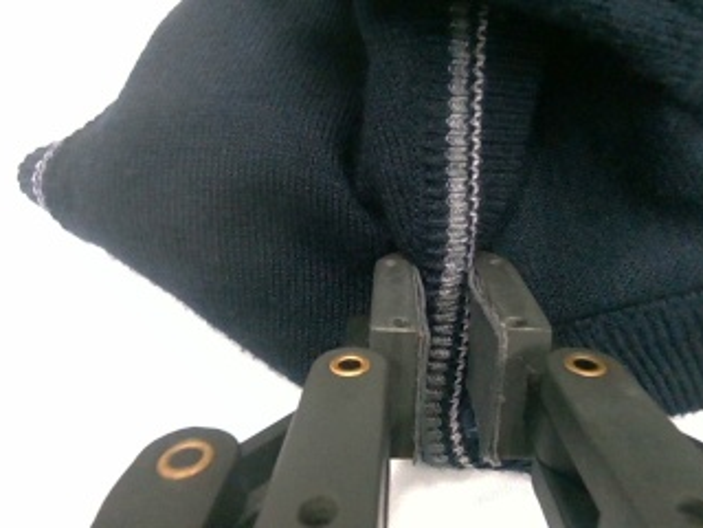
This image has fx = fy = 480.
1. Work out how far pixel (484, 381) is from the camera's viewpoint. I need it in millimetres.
Approx. 78 millimetres.
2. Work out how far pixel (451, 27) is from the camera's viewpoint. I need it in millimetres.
Approx. 90 millimetres.
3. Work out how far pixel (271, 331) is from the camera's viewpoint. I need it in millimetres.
Approx. 107 millimetres.
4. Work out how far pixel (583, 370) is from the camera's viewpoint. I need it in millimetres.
Approx. 65 millimetres.
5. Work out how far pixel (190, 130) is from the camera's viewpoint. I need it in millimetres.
Approx. 103 millimetres.
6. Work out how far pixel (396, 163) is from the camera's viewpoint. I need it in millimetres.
Approx. 95 millimetres.
